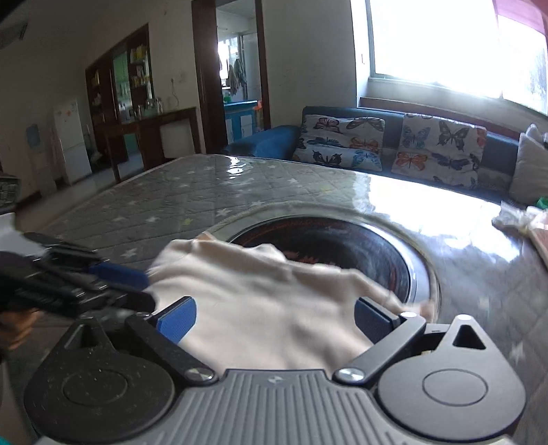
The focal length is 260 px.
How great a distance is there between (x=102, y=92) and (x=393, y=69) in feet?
14.27

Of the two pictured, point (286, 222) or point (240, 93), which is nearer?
point (286, 222)

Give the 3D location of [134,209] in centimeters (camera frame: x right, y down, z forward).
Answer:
(-27.4, -2.9, 45.6)

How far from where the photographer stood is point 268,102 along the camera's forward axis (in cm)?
211.5

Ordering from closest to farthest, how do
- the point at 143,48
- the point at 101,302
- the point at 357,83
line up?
the point at 101,302 < the point at 357,83 < the point at 143,48

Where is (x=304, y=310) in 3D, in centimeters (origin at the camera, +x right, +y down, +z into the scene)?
(2.5, 7.1, 20.1)

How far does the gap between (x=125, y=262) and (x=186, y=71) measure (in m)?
2.79

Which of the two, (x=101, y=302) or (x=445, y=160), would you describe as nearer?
(x=101, y=302)

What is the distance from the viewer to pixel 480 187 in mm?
1282

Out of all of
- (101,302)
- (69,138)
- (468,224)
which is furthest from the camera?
(69,138)

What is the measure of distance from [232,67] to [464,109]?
133.34 inches

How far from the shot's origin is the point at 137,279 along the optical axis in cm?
18.8

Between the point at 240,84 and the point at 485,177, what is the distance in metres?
3.71

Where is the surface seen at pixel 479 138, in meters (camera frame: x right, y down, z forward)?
(1.329, -0.572, 1.212)

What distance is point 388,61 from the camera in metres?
2.02

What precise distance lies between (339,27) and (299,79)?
0.58m

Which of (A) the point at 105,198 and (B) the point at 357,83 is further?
(B) the point at 357,83

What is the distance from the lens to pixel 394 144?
158.8 cm

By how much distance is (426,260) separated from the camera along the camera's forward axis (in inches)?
10.59

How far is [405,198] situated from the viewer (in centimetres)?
42.1

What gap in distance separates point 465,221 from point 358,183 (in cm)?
22.4

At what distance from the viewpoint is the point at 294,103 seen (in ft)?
6.60

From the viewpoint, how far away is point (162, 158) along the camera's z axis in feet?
10.01
